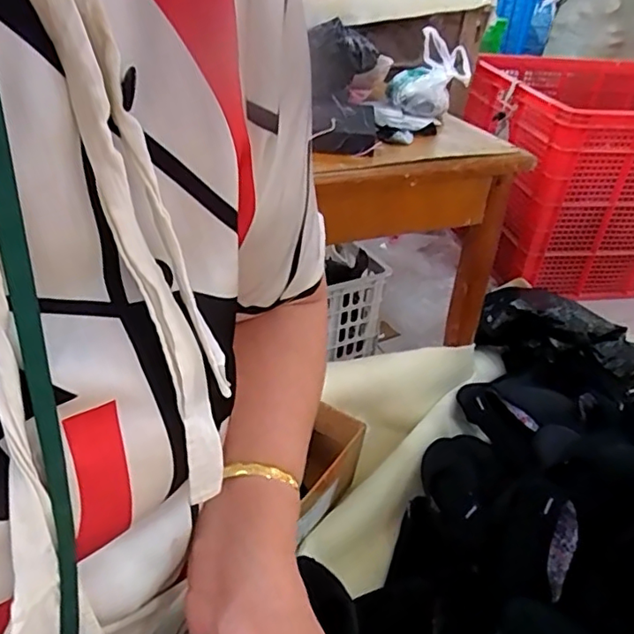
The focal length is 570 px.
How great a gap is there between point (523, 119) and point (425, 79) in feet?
2.213

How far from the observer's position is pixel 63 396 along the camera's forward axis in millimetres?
213

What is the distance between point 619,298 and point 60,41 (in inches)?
68.68

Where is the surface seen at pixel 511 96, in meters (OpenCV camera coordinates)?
(0.549, -0.622, 1.609)

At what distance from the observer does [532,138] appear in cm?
147.7

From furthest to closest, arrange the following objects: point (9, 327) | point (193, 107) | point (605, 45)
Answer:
point (605, 45)
point (193, 107)
point (9, 327)

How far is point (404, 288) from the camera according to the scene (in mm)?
1448

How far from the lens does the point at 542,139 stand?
1444 millimetres

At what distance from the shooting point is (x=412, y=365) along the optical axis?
110.4cm

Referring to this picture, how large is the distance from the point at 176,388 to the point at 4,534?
0.082 m

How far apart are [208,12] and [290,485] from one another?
247 millimetres

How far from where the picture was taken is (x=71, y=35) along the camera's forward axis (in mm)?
174

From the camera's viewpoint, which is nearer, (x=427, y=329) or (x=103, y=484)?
(x=103, y=484)

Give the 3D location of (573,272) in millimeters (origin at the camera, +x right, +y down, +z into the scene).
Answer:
(721, -125, 1602)

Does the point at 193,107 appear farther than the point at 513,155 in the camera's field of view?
No

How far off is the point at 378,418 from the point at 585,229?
864 millimetres

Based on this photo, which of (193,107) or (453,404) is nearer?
(193,107)

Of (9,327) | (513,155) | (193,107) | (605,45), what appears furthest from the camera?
(605,45)

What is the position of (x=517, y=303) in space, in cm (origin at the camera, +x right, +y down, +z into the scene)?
(42.5, -2.9, 121.3)

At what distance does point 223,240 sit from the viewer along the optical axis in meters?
0.240

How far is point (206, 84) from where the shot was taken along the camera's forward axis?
215 mm

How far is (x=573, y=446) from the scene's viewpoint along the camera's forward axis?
86.5 cm

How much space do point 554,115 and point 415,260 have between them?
1.774 ft
